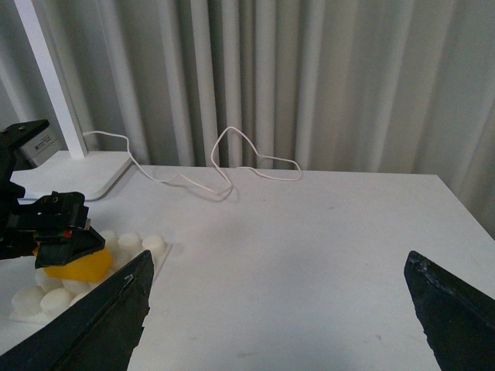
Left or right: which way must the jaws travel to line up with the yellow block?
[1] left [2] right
1
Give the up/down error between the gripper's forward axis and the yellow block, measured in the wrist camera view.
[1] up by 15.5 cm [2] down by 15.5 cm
2
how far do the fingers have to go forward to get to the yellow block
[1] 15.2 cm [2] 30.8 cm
1
